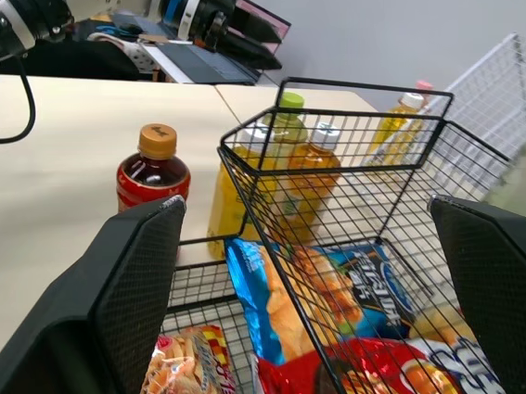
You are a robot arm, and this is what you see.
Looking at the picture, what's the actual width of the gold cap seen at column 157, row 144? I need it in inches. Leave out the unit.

1.2

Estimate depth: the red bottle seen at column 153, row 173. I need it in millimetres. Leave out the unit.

310

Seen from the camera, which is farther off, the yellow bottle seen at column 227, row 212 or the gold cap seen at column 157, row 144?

yellow bottle

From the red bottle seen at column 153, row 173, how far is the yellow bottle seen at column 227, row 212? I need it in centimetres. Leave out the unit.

8.8

